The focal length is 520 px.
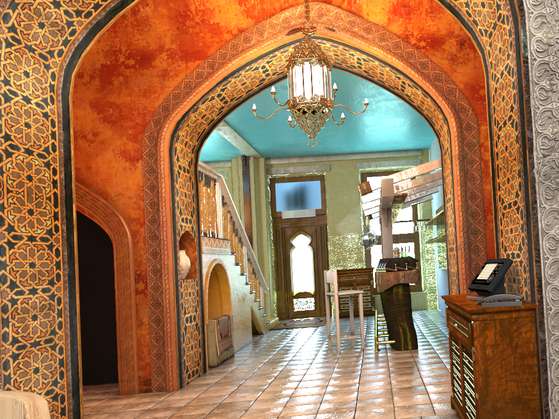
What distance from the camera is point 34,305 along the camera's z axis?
4.35 meters

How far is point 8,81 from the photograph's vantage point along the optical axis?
4332 millimetres

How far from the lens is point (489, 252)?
246 inches

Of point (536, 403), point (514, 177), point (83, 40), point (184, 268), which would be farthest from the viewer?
point (184, 268)

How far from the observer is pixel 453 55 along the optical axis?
21.7ft

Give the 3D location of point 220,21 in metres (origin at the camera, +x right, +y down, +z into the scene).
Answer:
(-0.73, -2.33, 7.08)

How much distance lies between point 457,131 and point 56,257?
14.8 feet

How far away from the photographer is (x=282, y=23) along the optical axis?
6886mm

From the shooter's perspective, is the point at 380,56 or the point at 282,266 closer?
the point at 380,56

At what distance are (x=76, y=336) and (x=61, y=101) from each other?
196 centimetres

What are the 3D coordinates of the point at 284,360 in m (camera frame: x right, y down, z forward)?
(0.11, 2.30, 8.05)

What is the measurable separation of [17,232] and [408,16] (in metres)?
4.94

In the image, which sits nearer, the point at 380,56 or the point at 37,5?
the point at 37,5

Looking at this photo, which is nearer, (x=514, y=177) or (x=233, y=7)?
(x=514, y=177)

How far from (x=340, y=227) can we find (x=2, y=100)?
1081 centimetres

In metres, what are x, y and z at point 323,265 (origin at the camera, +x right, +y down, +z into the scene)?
(1.22, 1.54, 14.52)

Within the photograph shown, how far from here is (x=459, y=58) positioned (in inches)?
259

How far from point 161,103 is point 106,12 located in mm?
2235

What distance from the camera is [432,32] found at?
6669 mm

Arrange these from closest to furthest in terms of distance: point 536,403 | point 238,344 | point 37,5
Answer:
point 536,403
point 37,5
point 238,344

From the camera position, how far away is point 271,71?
25.2 feet

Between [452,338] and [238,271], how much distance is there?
603 cm

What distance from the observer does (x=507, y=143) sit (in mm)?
3793
